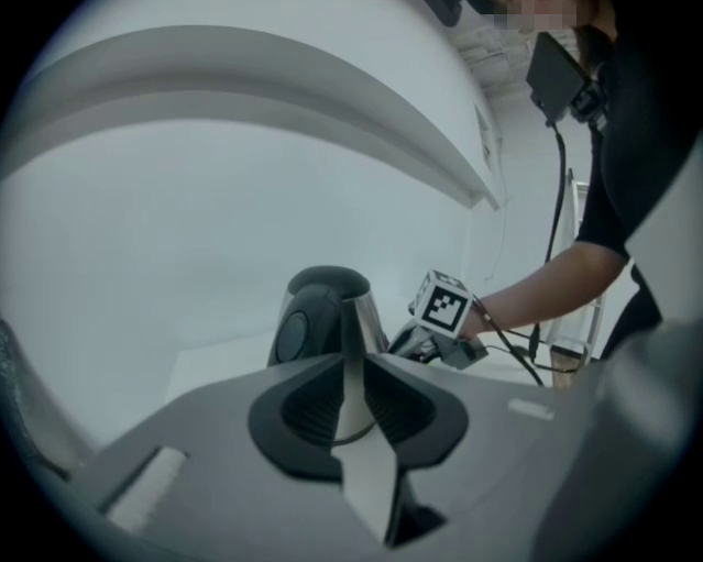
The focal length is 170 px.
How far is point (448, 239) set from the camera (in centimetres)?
87.7

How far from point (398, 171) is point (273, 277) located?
1.899 ft

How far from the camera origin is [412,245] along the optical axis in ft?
2.23

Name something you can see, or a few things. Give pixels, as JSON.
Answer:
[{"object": "kettle", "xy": [325, 323]}]

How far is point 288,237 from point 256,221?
0.09m

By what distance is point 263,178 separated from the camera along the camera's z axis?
1.045 feet

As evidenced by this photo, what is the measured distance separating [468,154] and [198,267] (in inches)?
43.98

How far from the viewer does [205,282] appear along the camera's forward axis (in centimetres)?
30.3

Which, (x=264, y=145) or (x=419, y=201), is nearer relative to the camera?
(x=264, y=145)

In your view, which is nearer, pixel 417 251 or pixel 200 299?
pixel 200 299

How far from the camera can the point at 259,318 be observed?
401 mm

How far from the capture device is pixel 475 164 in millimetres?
651

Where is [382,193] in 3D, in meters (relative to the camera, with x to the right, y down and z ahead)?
(0.107, -0.306, 0.524)

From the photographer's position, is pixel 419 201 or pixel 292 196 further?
pixel 419 201

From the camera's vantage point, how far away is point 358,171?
0.45 meters

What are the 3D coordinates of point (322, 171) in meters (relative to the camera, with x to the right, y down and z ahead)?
(-0.078, -0.299, 0.393)

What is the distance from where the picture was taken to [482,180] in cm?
73.8

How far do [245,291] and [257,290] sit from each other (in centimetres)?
3.0
